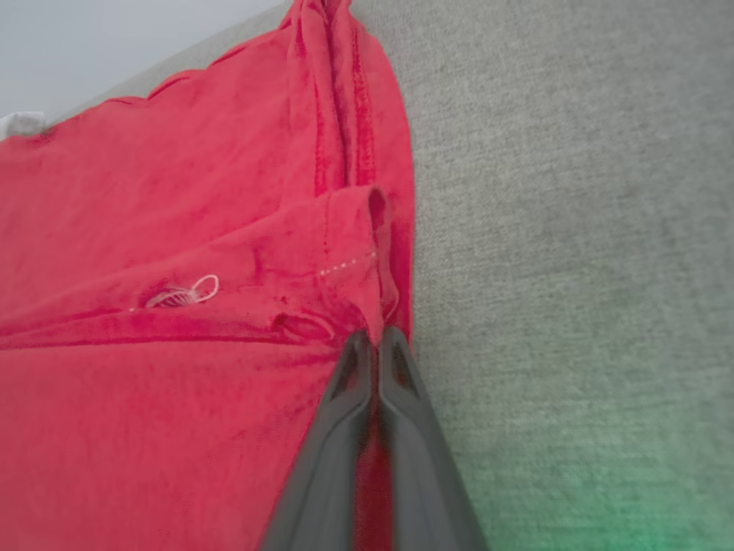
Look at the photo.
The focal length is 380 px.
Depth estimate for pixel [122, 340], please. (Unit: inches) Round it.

Approx. 5 in.

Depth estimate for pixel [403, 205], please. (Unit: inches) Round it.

Approx. 5 in.

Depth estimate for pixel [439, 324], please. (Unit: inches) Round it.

Approx. 4 in.

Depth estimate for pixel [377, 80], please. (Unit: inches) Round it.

Approx. 6 in.

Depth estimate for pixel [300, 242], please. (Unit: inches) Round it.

Approx. 4 in.

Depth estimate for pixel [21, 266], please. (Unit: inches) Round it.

Approx. 7 in.

